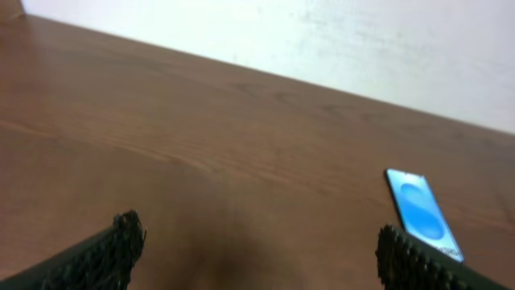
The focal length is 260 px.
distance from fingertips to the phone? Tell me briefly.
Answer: Measured from the fingertips, the phone is 38.2 cm away.
